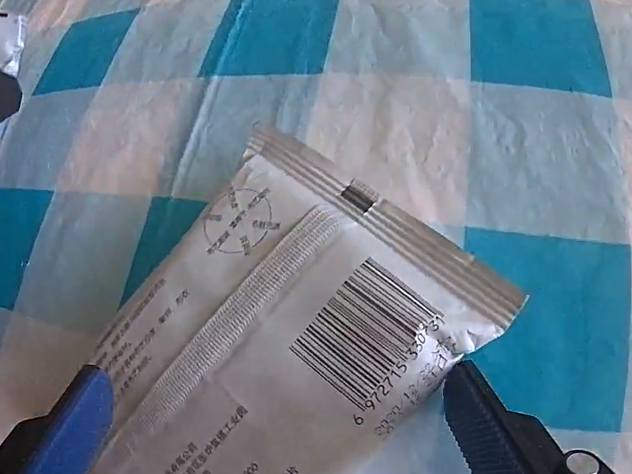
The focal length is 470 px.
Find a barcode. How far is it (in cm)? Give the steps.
Pixel: (366, 330)
Endpoints: (326, 381), (405, 285)
Size in pixels = sqrt((405 - 326)^2 + (381 - 285)^2) = 124 px
Actual size ≈ 3.2 cm
Distance = focal length * actual size / size in pixels = 470 * 3.2 / 124 = 12.1 cm
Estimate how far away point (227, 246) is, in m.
0.136
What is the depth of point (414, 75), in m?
0.161
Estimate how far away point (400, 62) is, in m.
0.165
